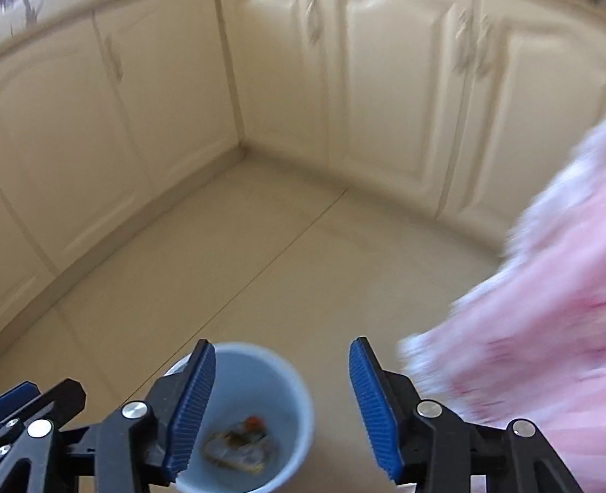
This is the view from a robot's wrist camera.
Q: Of the two, the small orange scrap near column 251, row 422 and the spot at pixel column 517, row 292, which one is farther back?
A: the small orange scrap near column 251, row 422
Q: Seen from the camera, which is farther off, the spot at pixel column 88, row 362 or the spot at pixel column 345, row 425?
A: the spot at pixel column 88, row 362
Q: Is the spot at pixel column 201, row 206 out past 0.62 meters from the camera?
A: yes
Q: In this picture, how far from the camera is the spot at pixel column 547, row 397? A rough figure will do.
A: 0.16 meters
Q: Find the distance between the spot at pixel column 224, row 243 and the camera. A rough figure will do.
A: 1.03 meters
Q: Tell me how far into the scene the spot at pixel column 427, row 133 sits, measured from the camera. A rough figure will do.
A: 0.80 meters
